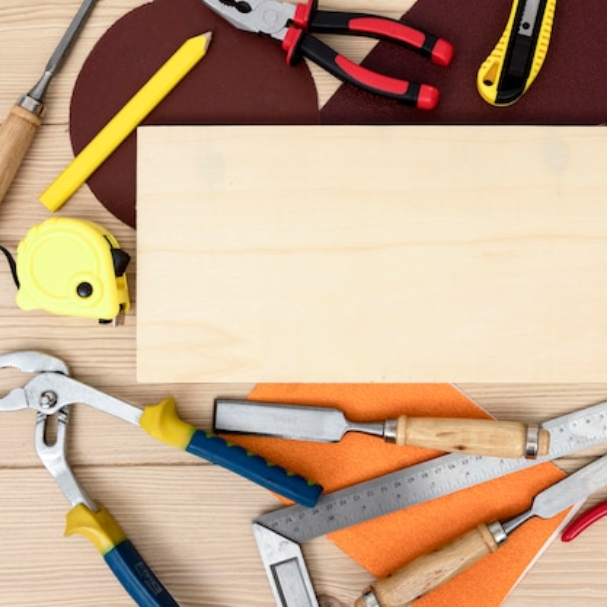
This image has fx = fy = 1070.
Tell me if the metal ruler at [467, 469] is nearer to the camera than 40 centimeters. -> Nope.
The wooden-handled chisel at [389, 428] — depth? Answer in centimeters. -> 74.7
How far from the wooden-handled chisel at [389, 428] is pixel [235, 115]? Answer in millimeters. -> 249
